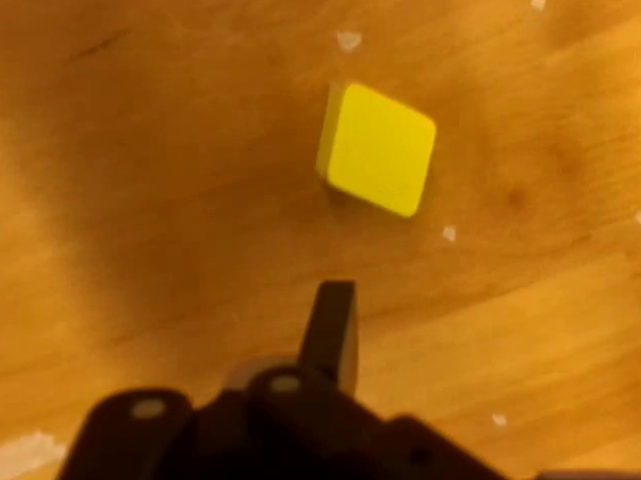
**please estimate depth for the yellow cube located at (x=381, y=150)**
20.6 centimeters

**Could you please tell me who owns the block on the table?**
Sorry, the photo can't tell me that.

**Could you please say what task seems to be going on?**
Possibly reaching to pick up a block.

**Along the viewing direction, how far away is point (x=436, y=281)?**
24.8 centimeters

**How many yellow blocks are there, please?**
Just one.

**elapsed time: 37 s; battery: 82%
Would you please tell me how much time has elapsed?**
The elapsed time is 37 seconds.

